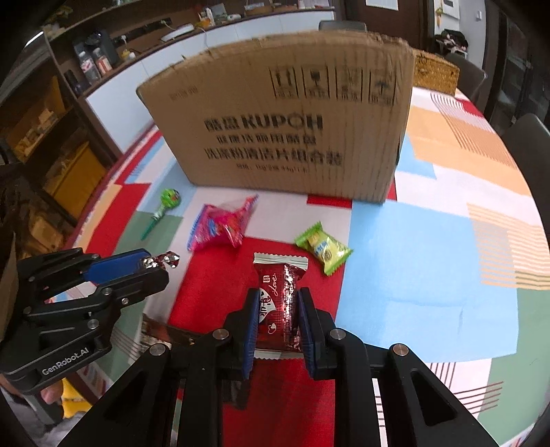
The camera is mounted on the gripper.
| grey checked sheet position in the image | Not visible. |
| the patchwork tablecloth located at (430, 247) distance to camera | 163 mm. |
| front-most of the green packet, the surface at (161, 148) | The green packet. |
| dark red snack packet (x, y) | (280, 292) |
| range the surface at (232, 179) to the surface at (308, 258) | 119 mm. |
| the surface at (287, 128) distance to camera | 147 mm. |
